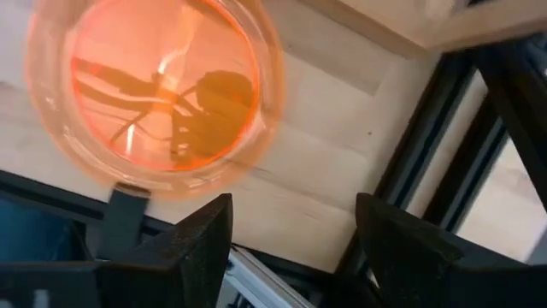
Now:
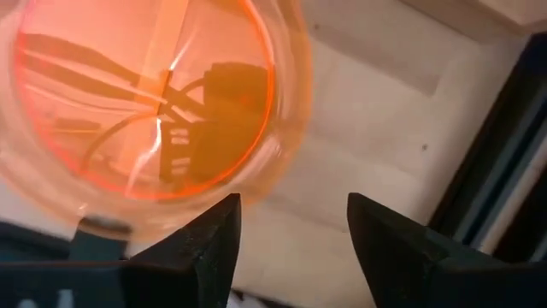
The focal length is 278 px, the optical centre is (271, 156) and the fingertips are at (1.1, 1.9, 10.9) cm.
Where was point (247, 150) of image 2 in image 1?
[236, 135]
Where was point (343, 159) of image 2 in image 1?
[311, 143]
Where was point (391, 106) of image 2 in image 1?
[345, 104]
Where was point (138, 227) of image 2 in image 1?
[158, 188]
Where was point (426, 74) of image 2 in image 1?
[369, 80]
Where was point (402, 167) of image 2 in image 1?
[354, 148]
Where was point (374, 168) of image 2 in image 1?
[335, 150]
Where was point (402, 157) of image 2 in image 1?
[354, 141]
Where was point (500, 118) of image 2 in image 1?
[423, 111]
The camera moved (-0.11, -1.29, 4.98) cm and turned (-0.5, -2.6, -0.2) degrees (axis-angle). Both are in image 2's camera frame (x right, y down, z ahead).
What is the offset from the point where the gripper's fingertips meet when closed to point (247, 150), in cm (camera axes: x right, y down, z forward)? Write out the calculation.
In image 1: (236, 135)
Lens distortion: small
Corrected for the turn = (236, 135) rotated by (0.5, 2.6, 0.2) degrees = (249, 133)
Parallax in y = 133 − 150 = -17 px
Pixels from centre = 133 − 156 = -23 px
Depth = (focal length × move down − pixels from centre × move ahead) ÷ parallax = (278 × (-1.29) − (-23) × 4.98) ÷ (-17) = (-358.62 − (-114.54)) ÷ (-17) = -244.08 ÷ (-17) = 14.4 cm
Right of the camera = (x − centre x) × depth ÷ focal length = (247 − 271) × 14.4 ÷ 278 = -1.2 cm
Down from the camera = (y − centre y) × depth ÷ focal length = (150 − 156) × 14.4 ÷ 278 = -0.3 cm
From the fingertips = (right, down, depth) − fingertips = (-1.2, -0.3, 14.4) − (1.1, 1.9, 10.9) = (-2.3, -2.2, 3.5) cm
Is that point where the fingertips would close? no
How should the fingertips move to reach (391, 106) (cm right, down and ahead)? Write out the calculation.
In image 1: (345, 104)
Lens distortion: small
Corrected for the turn = (345, 104) rotated by (0.5, 2.6, 0.2) degrees = (359, 101)
Parallax in x = 359 − 391 = -32 px
Pixels from centre = 359 − 271 = 88 px
Depth = (focal length × move right − pixels from centre × move ahead) ÷ parallax = (278 × (-0.11) − 88 × 4.98) ÷ (-32) = (-30.58 − 438.24) ÷ (-32) = -468.82 ÷ (-32) = 14.7 cm
Right of the camera = (x − centre x) × depth ÷ focal length = (391 − 271) × 14.7 ÷ 278 = 6.3 cm
Down from the camera = (y − centre y) × depth ÷ focal length = (106 − 156) × 14.7 ÷ 278 = -2.6 cm
From the fingertips = (right, down, depth) − fingertips = (6.3, -2.6, 14.7) − (1.1, 1.9, 10.9) = (5.2, -4.5, 3.8) cm
Is that point where the fingertips would close? no
